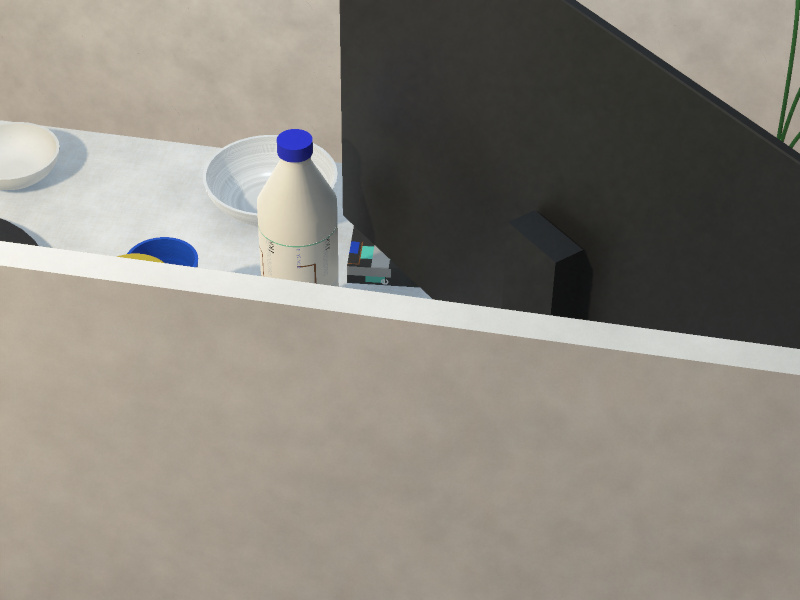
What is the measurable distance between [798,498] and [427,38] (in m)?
0.494

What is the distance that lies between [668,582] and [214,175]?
2.666 feet

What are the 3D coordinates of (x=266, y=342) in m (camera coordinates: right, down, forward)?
(-0.074, 0.023, 0.918)

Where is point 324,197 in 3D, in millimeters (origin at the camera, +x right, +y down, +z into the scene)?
(-64, -87, 1411)

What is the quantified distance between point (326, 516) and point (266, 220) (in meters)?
0.460

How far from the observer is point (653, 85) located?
1.044m

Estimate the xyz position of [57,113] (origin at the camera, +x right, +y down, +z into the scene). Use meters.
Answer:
(-0.455, -0.248, 2.214)

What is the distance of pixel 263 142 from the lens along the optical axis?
5.549ft

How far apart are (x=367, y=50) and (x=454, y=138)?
0.120m

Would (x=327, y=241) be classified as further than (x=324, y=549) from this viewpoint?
Yes

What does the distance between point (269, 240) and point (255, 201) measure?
24.7 centimetres

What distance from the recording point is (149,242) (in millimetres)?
1495

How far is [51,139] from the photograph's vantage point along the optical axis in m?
1.704

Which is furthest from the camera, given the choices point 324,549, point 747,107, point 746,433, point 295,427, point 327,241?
point 747,107

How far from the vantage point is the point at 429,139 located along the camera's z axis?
1.307 meters

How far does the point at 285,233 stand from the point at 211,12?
2.398 feet

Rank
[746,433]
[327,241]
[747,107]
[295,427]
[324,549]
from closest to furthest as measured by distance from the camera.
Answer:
[746,433], [295,427], [324,549], [327,241], [747,107]

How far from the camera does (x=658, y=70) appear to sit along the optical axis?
1.034 m

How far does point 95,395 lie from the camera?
973 millimetres

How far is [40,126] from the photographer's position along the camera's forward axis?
1.712 meters

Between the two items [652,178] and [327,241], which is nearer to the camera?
[652,178]

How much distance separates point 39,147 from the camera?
1716 millimetres
